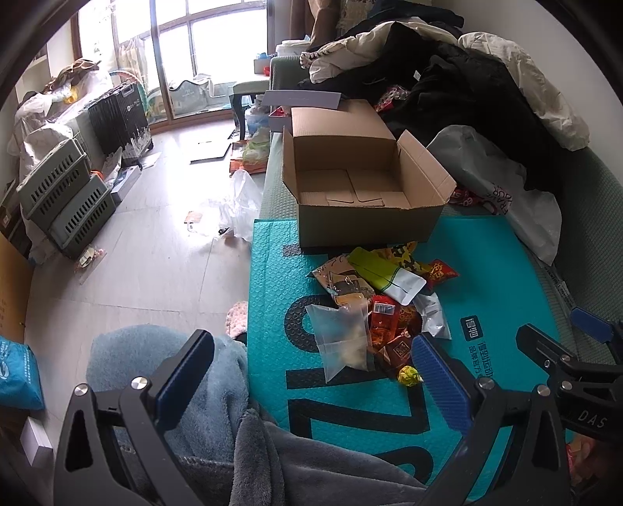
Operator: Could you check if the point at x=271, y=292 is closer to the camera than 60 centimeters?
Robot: yes
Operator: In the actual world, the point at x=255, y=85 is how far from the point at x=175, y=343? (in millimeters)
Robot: 1397 millimeters
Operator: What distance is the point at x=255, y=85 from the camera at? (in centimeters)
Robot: 105.1 centimeters
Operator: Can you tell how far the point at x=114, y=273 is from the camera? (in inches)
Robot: 31.8 inches
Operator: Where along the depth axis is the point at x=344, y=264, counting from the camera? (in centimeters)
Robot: 33.4 centimeters
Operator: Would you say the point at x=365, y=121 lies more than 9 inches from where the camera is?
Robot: yes
